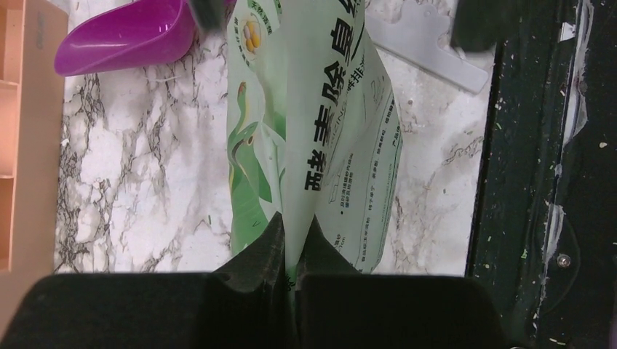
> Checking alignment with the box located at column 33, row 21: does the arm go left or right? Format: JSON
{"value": "left"}
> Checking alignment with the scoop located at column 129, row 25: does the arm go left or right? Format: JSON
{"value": "left"}
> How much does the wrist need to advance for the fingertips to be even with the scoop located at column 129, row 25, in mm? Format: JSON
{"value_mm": 201}
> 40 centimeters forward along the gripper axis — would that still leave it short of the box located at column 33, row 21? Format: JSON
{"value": false}
